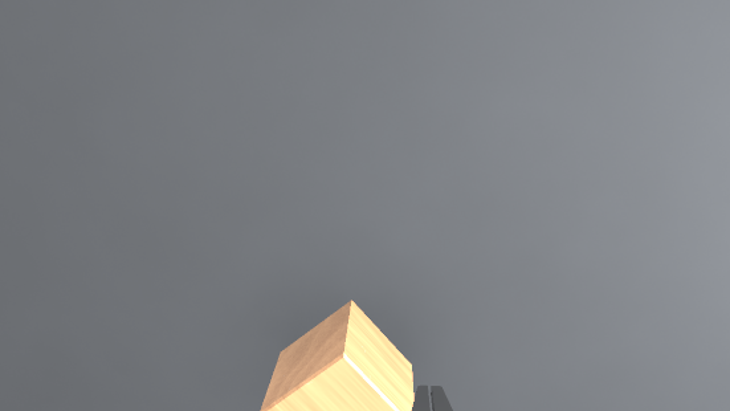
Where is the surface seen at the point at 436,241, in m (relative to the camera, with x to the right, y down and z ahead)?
(0.028, 0.014, 0.205)

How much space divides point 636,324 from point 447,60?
0.430 ft

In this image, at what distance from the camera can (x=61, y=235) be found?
21.1 centimetres

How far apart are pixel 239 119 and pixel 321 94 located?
0.032m

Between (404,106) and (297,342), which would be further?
(297,342)

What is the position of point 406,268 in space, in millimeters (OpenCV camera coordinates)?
(16, 25, 209)

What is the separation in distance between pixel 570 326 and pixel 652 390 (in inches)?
1.91

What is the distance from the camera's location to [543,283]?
8.20 inches

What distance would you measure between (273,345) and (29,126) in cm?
12.5

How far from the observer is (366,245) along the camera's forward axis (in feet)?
0.679

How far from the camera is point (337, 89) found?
0.189 metres

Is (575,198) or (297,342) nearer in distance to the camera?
(575,198)

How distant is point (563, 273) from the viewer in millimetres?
207

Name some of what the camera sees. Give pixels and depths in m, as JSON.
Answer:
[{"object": "cube", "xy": [341, 389], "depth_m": 0.181}]

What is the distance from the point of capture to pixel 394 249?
0.207m

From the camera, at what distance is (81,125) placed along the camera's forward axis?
0.197 m

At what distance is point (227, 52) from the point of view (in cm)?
18.7
